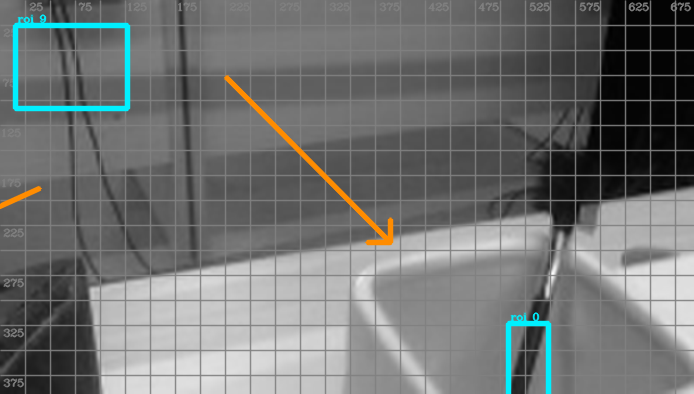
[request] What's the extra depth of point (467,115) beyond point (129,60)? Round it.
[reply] 0.4 m.
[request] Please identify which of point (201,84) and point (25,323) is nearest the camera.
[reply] Point (25,323).
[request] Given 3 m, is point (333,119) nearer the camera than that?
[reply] Yes.
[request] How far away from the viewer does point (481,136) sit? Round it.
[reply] 2.2 m.
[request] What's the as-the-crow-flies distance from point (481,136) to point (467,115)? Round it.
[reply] 0.5 m.
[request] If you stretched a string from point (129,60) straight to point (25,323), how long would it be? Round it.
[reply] 1.4 m.
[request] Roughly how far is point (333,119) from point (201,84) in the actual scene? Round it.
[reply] 0.3 m.
